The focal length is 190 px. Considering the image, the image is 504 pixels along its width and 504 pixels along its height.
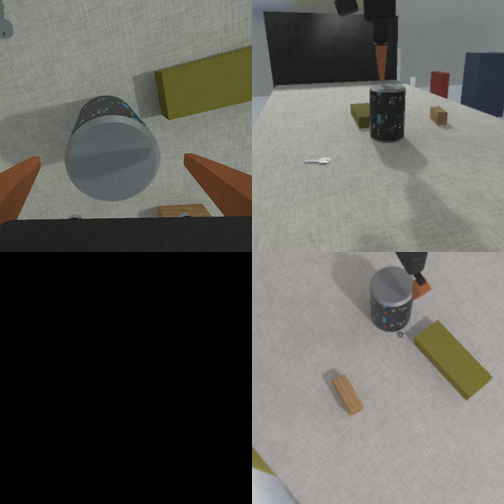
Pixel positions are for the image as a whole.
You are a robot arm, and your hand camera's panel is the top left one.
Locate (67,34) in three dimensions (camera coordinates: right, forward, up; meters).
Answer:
(-0.067, 0.215, 0.104)

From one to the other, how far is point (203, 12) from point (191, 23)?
0.053 ft

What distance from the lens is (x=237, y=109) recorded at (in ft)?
0.890

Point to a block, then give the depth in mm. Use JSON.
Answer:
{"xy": [230, 78], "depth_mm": 228}

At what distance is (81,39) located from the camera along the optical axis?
21.8 centimetres

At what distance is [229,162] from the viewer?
294 mm

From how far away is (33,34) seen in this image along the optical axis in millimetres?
208

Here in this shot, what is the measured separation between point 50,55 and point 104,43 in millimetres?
64

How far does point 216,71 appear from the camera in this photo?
8.82 inches

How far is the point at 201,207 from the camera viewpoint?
0.300m

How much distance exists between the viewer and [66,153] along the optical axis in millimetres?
143

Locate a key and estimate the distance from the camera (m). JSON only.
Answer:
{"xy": [3, 22], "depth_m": 0.197}

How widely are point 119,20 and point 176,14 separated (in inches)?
2.45

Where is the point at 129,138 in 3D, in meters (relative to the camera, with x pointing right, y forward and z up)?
(0.001, 0.144, -0.009)

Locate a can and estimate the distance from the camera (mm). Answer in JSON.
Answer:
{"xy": [110, 151], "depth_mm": 145}

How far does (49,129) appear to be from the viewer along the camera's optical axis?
0.243m
